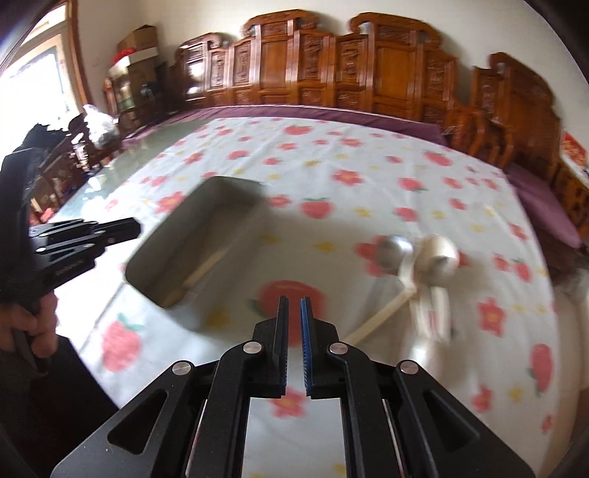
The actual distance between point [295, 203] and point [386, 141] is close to 35.8 cm.
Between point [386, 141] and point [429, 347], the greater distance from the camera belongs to point [386, 141].
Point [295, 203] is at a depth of 35.4 cm.
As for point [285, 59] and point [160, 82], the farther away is point [160, 82].
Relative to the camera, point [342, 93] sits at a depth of 103.5 cm.
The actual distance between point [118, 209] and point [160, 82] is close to 181.2 cm.
